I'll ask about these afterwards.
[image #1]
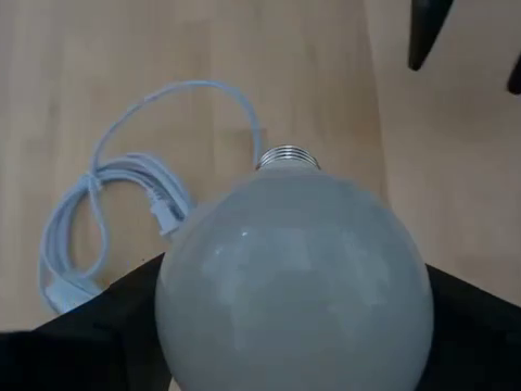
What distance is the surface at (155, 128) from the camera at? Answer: 287 mm
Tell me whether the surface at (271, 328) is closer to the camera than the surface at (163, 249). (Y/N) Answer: Y
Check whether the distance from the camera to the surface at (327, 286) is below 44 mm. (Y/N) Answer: N
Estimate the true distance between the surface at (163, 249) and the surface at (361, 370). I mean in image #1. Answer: 227 mm
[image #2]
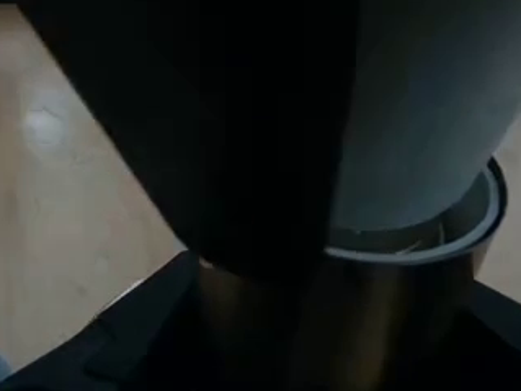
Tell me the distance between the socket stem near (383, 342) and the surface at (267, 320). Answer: 16 mm
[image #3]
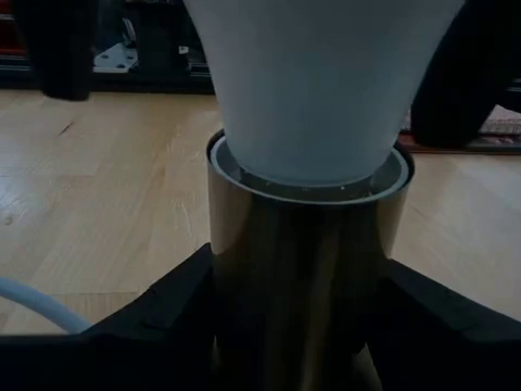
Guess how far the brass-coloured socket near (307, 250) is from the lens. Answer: 63 mm
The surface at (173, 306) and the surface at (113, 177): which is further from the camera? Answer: the surface at (113, 177)
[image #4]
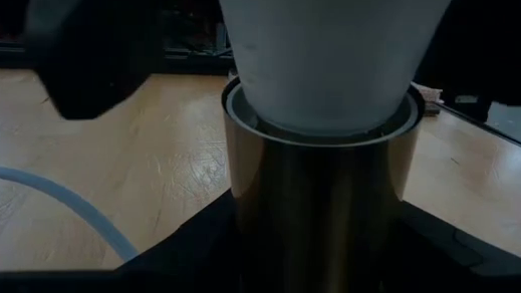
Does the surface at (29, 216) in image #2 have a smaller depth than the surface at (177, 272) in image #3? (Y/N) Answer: N
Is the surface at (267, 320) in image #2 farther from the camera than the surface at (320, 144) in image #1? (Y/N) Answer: N
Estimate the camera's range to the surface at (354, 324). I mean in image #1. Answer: 62 mm
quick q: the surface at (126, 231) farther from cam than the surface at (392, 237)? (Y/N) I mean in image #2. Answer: Y
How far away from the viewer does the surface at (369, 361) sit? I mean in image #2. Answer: 72 mm
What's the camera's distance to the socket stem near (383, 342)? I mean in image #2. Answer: 70 mm
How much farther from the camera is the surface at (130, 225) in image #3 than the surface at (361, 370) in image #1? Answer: 110 mm
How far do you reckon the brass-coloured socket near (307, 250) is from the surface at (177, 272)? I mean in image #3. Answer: 35 mm
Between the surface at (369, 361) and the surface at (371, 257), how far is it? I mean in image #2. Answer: 18 mm
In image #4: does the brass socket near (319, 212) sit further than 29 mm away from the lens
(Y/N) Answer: Y
